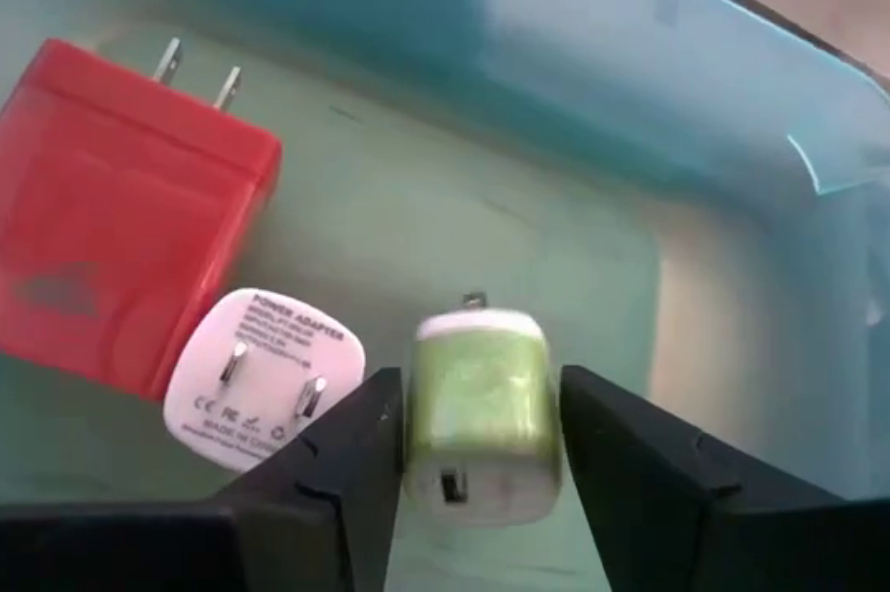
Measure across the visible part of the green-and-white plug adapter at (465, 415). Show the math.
True size ~ 2.7 cm
Edge pixels: (406, 417), (558, 414)
Apparent size = sqrt((558 - 406)**2 + (417 - 414)**2) = 152 px
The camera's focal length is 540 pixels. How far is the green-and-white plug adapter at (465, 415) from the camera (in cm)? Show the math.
Distance = focal length * true size / apparent size = 540 * 2.7 / 152 = 9.6 cm
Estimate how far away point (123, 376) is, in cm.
9.0
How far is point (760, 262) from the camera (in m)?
0.17
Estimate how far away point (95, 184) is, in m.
0.09
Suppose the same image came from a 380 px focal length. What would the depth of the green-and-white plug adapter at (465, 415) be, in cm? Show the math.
Distance = focal length * true size / apparent size = 380 * 2.7 / 152 = 6.8 cm
